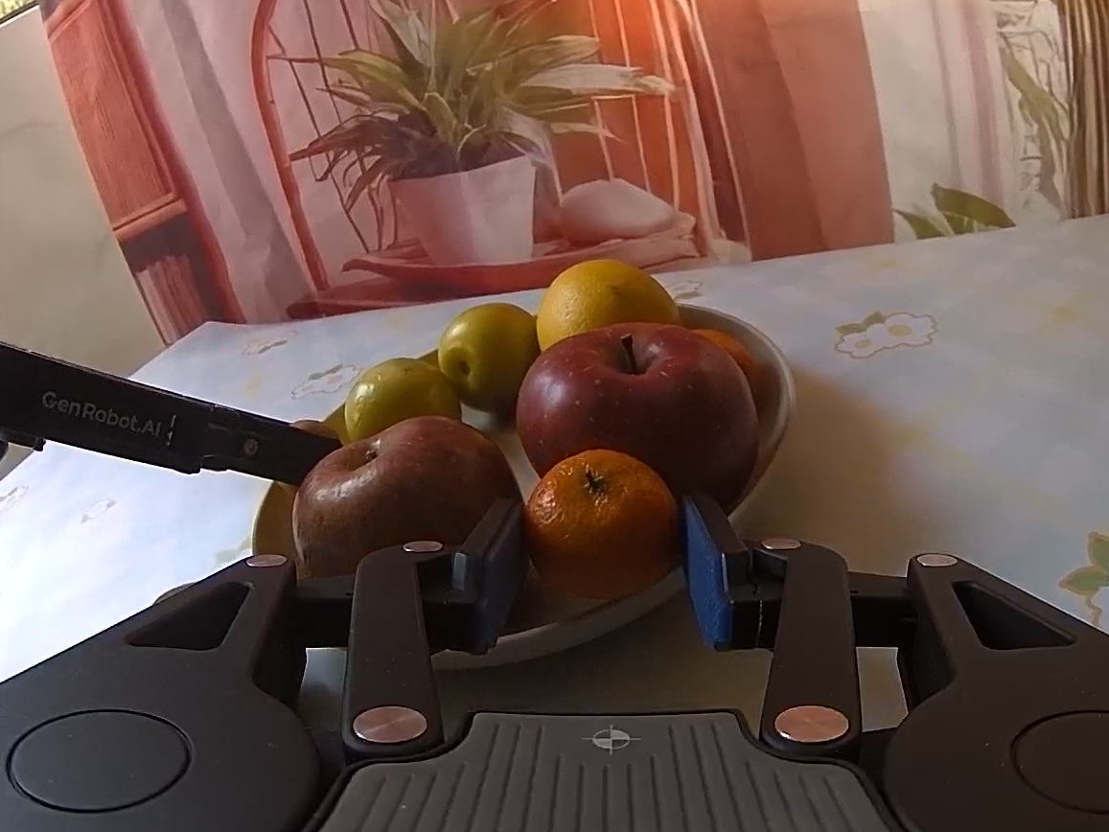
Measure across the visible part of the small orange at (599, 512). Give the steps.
Physical span ~ 2.8 cm
Opposite edges: (597, 449), (604, 598)
Span in the image = sqrt((604 - 597)**2 + (598 - 449)**2) = 149 px
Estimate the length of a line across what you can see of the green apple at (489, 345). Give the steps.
Physical span ~ 4.3 cm
Opposite edges: (465, 401), (508, 304)
Span in the image = sqrt((508 - 465)**2 + (401 - 304)**2) = 106 px
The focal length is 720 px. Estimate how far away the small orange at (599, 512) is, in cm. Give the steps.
Depth = focal length * physical span / span in the image = 720 * 2.8 / 149 = 13.5 cm
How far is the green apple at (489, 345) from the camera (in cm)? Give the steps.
Depth = focal length * physical span / span in the image = 720 * 4.3 / 106 = 29.2 cm
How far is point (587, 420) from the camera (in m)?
0.181
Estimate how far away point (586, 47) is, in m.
0.472
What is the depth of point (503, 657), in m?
0.160
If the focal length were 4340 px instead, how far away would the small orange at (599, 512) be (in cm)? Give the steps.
Depth = focal length * physical span / span in the image = 4340 * 2.8 / 149 = 81.6 cm
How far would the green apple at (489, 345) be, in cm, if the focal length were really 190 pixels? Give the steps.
Depth = focal length * physical span / span in the image = 190 * 4.3 / 106 = 7.7 cm
